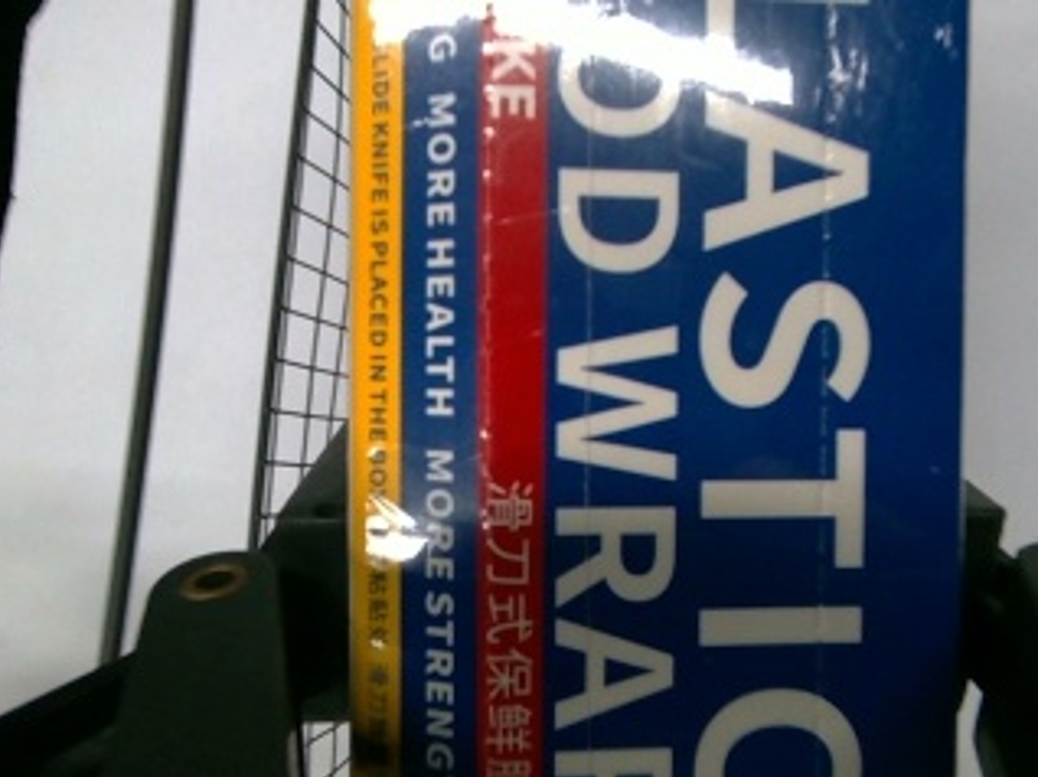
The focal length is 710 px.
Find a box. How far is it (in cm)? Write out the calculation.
Position in the image: (657, 174)
Edges: (354, 391), (958, 391)
Size in pixels = 958 - 354 = 604 px
Physical size ≈ 4.4 cm
Distance from the camera = focal length · physical size / size in pixels = 710 · 4.4 / 604 = 5.2 cm
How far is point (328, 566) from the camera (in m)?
0.061
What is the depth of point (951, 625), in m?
0.052
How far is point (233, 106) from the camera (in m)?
0.279
